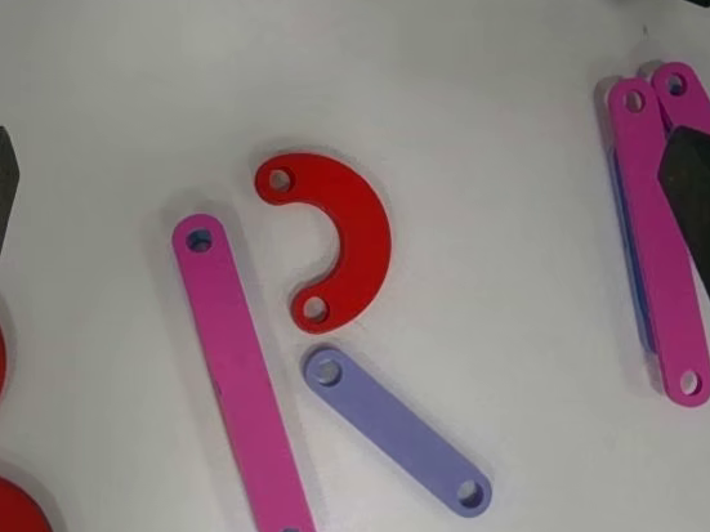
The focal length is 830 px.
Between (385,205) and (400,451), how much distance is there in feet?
0.305

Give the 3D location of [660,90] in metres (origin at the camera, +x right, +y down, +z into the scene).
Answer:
(0.122, -0.071, 0.340)

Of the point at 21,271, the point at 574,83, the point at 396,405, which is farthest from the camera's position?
the point at 574,83

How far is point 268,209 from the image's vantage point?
12.45 inches

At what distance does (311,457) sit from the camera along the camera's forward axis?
1.047ft

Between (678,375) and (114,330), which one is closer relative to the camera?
(114,330)

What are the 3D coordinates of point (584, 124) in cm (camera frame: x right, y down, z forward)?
(9.2, -5.8, 34.4)

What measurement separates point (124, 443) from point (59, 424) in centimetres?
2.4

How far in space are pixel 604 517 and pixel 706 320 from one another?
8.9 centimetres

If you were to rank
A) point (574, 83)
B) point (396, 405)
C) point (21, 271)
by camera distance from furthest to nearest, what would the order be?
point (574, 83)
point (396, 405)
point (21, 271)

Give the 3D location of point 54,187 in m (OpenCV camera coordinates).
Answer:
(-0.112, -0.029, 0.299)

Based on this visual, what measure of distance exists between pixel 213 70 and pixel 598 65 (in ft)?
0.518

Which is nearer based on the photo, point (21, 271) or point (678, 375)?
point (21, 271)

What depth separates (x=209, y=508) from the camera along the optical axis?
311 mm

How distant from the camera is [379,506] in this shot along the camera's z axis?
324mm

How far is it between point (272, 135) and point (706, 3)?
162mm

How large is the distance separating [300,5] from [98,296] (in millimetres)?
137

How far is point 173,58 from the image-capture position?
309 millimetres

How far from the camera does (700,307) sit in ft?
1.119

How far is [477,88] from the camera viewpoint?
0.334 metres

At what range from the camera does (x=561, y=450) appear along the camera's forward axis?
340 millimetres

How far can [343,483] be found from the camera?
32.2cm
